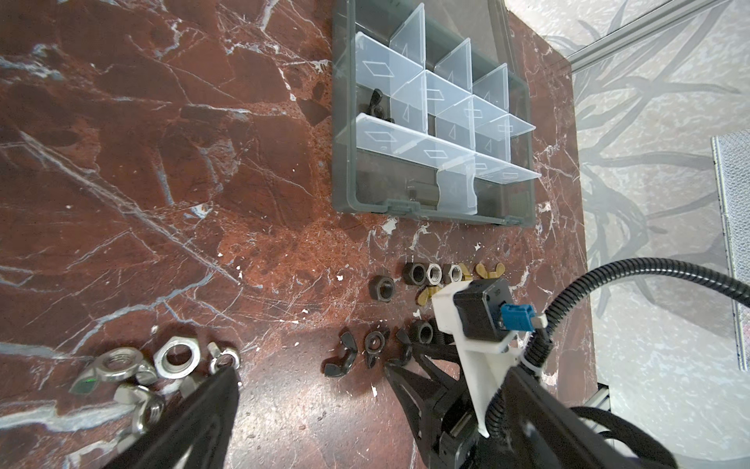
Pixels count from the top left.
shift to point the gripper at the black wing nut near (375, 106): Right by 0 in, up by 3 in
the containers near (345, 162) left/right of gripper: Left
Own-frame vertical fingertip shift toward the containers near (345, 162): Up
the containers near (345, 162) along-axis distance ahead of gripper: 6 in
